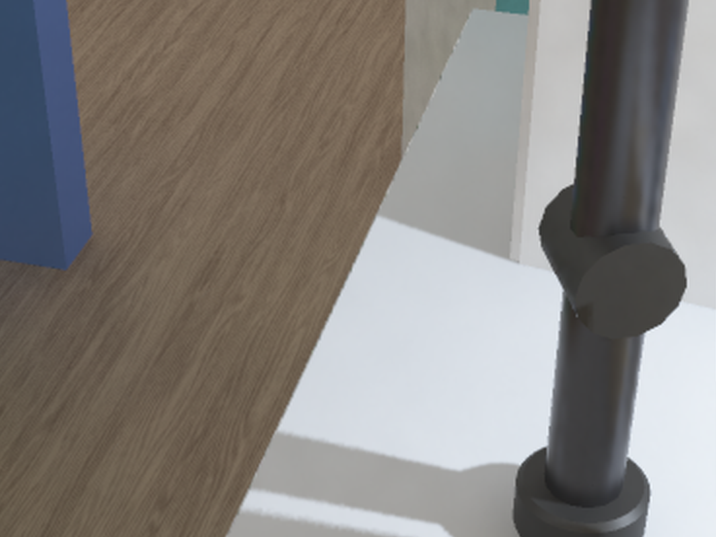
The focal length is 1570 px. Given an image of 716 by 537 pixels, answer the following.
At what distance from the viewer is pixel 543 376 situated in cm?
105.6

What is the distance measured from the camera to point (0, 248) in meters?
2.64

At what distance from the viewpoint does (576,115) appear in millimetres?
1080

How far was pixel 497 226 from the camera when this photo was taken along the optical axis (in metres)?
1.21

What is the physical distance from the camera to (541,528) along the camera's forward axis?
0.90 metres

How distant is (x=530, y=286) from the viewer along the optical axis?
1142 mm

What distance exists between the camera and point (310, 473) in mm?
975
